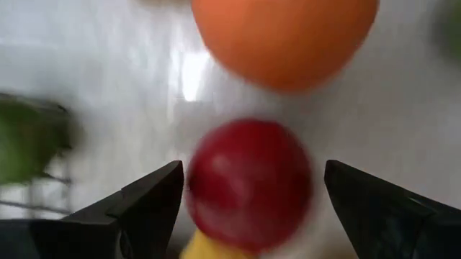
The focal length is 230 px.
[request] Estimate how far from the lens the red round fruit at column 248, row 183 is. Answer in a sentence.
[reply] From where the picture was taken, the red round fruit at column 248, row 183 is about 103 mm away.
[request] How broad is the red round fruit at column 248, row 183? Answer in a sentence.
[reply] The true width of the red round fruit at column 248, row 183 is 61 mm.
